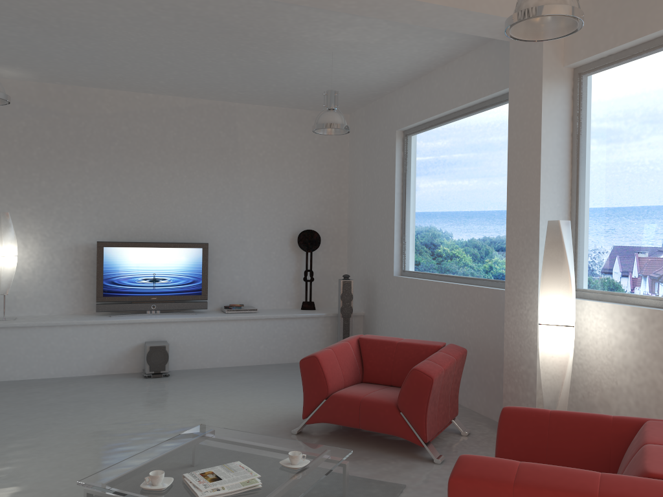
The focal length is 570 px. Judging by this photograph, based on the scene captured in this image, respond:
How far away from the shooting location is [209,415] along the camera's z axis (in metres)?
5.26

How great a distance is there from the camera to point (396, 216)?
712cm

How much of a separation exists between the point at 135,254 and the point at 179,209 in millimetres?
843

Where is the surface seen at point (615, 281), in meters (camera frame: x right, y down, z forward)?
(2.06, 0.24, 4.16)

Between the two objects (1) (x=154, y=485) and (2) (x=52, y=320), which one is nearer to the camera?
(1) (x=154, y=485)

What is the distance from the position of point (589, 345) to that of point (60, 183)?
6.18 meters

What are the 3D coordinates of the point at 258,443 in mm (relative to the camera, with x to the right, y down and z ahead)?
(-474, 1259, 3704)

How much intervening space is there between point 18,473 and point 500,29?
15.7ft

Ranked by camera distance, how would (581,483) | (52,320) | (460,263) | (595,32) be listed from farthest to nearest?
(52,320)
(460,263)
(595,32)
(581,483)

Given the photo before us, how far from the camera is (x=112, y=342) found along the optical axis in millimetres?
6790

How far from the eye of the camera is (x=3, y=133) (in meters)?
6.88

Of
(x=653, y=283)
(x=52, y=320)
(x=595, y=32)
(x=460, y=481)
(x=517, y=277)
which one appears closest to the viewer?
(x=460, y=481)

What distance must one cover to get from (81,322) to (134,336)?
24.3 inches

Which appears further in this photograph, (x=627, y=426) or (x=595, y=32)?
(x=595, y=32)

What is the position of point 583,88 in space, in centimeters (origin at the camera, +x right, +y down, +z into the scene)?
(196, -125, 447)

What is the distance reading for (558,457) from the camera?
3.02 metres

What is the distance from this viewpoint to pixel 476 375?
550 cm

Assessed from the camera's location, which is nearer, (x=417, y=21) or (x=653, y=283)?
(x=653, y=283)

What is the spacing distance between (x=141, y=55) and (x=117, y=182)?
1985 millimetres

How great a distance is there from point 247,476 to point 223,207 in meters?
5.17

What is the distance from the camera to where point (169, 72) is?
6.50 meters

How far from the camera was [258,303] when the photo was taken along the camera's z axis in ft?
26.3

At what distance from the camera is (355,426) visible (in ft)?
14.6
